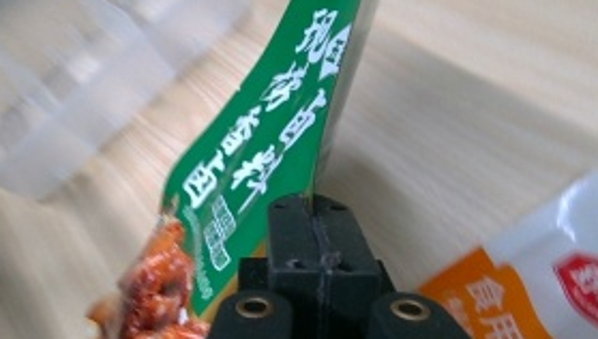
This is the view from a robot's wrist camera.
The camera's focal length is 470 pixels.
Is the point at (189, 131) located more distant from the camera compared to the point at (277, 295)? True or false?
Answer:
true
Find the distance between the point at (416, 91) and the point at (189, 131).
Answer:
0.14 m
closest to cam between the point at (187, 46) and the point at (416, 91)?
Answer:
the point at (416, 91)
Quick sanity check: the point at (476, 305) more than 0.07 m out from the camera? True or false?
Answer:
true
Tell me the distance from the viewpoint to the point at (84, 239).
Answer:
0.28 m
